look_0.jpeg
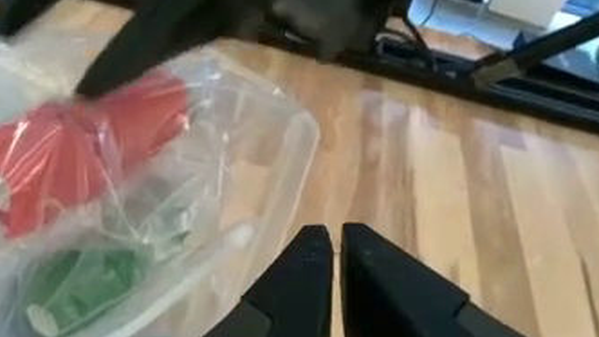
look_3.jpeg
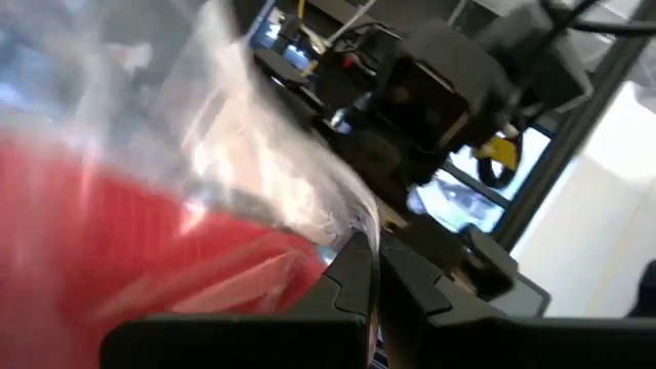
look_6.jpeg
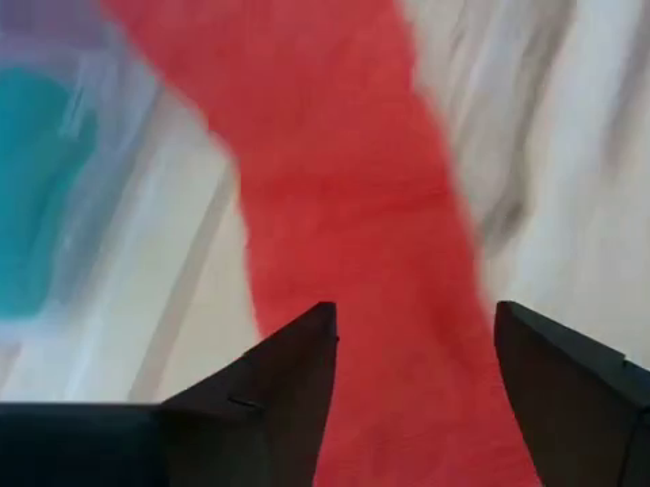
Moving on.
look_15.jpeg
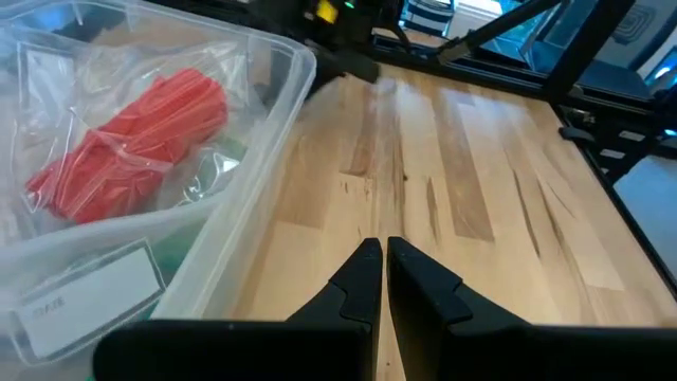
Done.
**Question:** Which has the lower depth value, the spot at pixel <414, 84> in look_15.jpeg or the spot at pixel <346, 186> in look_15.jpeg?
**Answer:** The spot at pixel <346, 186> in look_15.jpeg.

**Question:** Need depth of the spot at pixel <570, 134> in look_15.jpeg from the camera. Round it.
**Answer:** 0.53 metres.

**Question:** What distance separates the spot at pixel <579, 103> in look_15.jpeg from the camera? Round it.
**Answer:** 0.61 metres.

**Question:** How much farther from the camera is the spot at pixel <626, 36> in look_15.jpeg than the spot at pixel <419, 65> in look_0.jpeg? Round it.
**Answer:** 0.86 metres.

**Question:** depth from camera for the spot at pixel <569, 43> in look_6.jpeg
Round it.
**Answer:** 0.17 metres.

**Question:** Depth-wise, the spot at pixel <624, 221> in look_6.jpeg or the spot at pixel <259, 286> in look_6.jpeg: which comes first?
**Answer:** The spot at pixel <624, 221> in look_6.jpeg.

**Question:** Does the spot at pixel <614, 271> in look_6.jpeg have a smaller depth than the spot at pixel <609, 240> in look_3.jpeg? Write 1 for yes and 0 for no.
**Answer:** 1

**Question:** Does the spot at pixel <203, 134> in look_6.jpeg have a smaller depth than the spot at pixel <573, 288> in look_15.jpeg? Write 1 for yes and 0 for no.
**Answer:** 1

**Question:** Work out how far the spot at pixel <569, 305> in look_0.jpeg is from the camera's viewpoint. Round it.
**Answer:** 0.49 metres.

